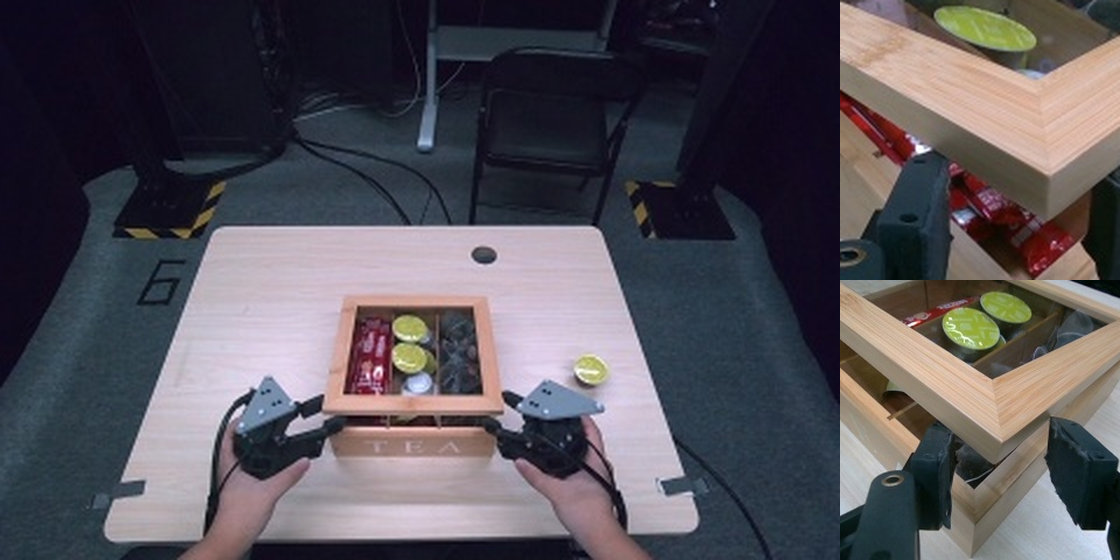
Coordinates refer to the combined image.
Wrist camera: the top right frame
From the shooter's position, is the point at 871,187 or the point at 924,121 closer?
the point at 924,121

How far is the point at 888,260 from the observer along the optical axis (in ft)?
0.242

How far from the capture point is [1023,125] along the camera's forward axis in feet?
0.285

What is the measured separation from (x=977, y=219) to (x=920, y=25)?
9.5 centimetres

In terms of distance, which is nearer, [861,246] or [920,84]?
[861,246]

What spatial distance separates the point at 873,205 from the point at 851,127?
32 mm

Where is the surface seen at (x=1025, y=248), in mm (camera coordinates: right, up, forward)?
(20, -48, 195)

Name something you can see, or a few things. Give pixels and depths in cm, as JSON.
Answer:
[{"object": "red packets", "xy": [1002, 213], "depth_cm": 18.8}]

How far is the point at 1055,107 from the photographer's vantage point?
0.091 m

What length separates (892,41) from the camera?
12.3cm

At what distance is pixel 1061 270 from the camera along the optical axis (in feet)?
0.414

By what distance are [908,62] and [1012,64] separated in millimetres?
101

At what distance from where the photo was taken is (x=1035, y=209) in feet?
0.272

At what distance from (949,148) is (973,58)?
0.091 ft

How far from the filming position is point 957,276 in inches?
4.83

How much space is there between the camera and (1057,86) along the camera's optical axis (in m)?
0.097

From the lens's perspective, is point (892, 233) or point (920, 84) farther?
point (920, 84)

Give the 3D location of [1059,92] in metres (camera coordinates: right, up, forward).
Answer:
(0.017, 0.010, 0.095)
